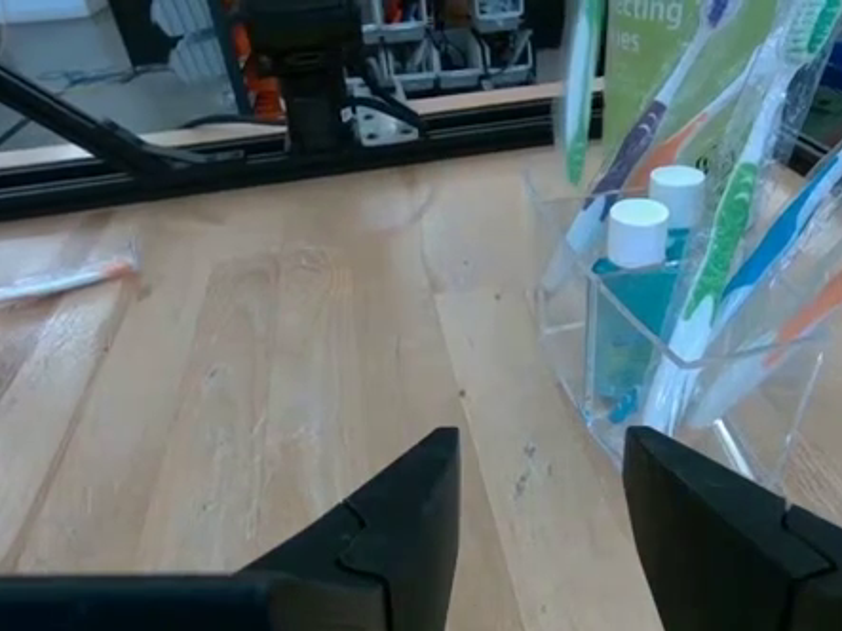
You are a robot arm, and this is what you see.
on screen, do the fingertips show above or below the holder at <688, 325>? In the image, the fingertips are below the holder at <688, 325>.
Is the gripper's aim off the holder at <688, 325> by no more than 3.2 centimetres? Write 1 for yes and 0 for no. 0
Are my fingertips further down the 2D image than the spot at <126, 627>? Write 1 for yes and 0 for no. 0.
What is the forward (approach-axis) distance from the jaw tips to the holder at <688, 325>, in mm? Roughly 127 millimetres ahead of the tips.
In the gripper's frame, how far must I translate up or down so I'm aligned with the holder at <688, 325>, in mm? Shift 20 millimetres down.
